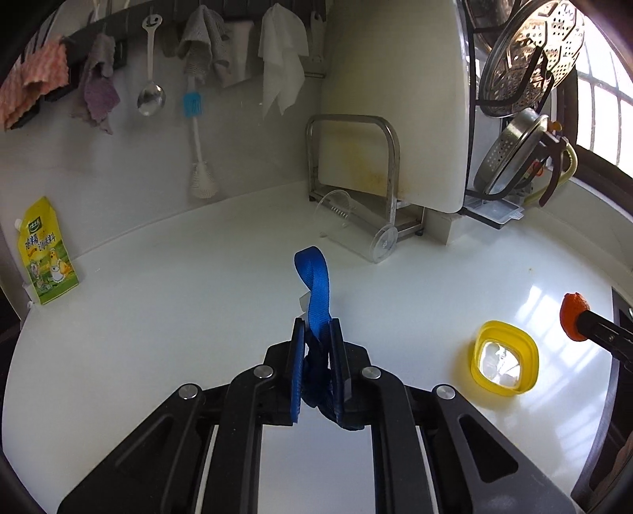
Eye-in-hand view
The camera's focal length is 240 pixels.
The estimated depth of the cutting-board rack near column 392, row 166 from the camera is 0.25 meters.
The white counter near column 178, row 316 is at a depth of 0.23 meters.
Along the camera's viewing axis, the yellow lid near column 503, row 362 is 0.16 meters out.
